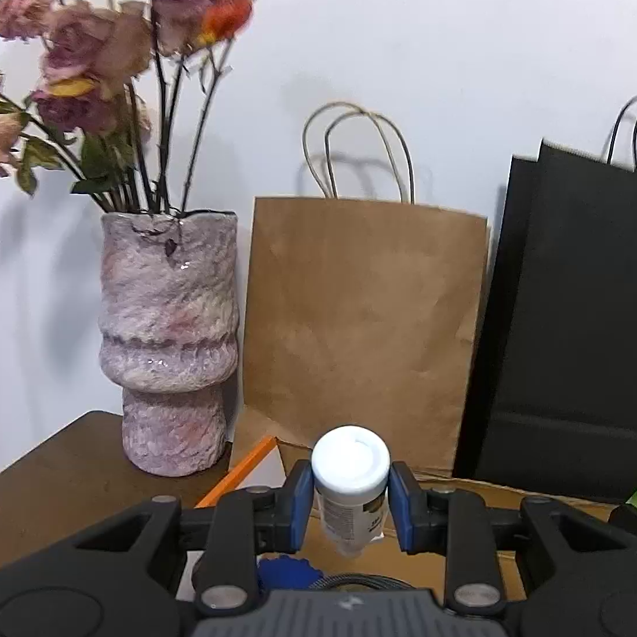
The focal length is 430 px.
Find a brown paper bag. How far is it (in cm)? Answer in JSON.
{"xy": [361, 337], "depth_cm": 35.8}
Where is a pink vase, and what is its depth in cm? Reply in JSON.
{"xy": [170, 349], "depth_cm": 33.4}
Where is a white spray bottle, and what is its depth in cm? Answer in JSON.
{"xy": [350, 488], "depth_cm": 13.0}
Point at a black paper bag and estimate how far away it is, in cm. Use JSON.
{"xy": [628, 326], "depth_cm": 27.9}
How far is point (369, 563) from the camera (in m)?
0.315
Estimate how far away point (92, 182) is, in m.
0.295
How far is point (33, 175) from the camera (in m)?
0.263
